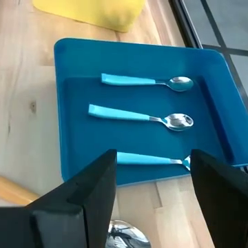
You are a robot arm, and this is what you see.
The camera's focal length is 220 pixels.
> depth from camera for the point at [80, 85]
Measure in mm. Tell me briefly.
The point at [80, 85] appears at a camera distance of 332 millimeters.
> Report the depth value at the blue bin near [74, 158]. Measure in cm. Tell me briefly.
From the lens, the blue bin near [74, 158] is about 28.5 centimeters away.
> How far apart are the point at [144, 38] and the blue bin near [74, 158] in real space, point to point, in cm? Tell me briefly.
The straight-line distance between the point at [144, 38] and the blue bin near [74, 158] is 25.9 centimeters.
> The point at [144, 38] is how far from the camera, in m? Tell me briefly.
Seen from the camera, the point at [144, 38] lies at a depth of 0.413 meters.
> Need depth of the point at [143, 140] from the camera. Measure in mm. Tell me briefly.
The point at [143, 140] lies at roughly 319 millimeters from the camera.
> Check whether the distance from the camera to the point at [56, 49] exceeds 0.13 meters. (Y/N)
Y
